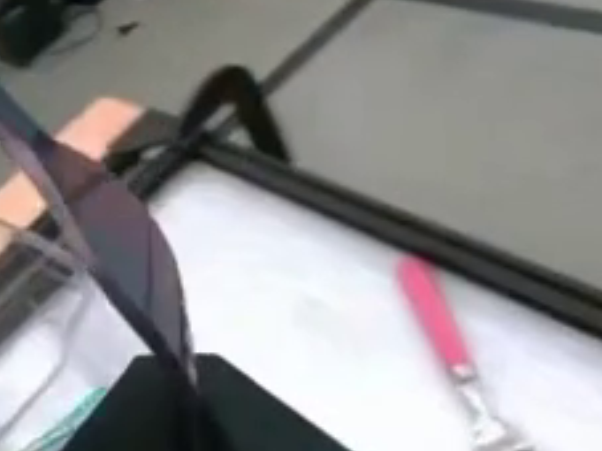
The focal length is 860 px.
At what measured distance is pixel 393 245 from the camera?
24.31 inches

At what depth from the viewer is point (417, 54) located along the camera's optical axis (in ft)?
7.15

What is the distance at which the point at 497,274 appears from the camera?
1.863 feet

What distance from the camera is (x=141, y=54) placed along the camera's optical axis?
2636 millimetres

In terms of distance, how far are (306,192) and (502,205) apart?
1.16 meters

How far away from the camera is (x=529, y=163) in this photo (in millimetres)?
1827

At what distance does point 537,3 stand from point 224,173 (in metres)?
1.61

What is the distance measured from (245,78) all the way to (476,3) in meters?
1.59

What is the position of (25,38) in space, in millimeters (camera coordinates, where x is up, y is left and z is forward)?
(651, 948, 2845)

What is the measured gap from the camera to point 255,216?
26.96 inches

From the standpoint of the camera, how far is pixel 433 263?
600 millimetres

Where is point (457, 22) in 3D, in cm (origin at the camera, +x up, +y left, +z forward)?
(48.5, -35.3, 221.1)

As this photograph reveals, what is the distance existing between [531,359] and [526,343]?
12 millimetres

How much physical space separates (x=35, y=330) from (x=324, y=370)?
251 mm

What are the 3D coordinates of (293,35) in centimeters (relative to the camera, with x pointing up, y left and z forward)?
(51.8, 3.5, 241.5)

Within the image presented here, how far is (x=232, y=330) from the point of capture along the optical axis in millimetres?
611

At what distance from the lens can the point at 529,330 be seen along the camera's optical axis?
54.6cm

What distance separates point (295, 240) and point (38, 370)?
221 millimetres
